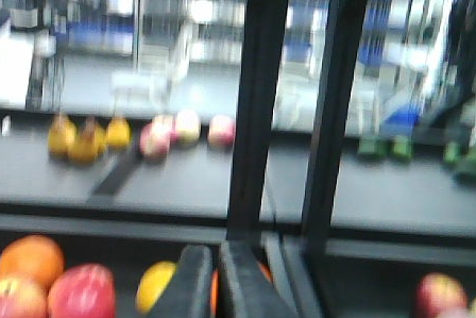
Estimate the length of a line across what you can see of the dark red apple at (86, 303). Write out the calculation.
Physical size ≈ 8.3 cm
Edges: (48, 303), (115, 303)
Size in the image = 115 - 48 = 67 px
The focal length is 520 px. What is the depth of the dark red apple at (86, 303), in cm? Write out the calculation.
Distance = focal length · physical size / size in the image = 520 · 8.3 / 67 = 64.4 cm
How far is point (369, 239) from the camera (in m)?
0.964
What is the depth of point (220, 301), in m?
0.113
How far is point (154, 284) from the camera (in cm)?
71.7
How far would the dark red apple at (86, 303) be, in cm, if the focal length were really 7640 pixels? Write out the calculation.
Distance = focal length · physical size / size in the image = 7640 · 8.3 / 67 = 946.4 cm
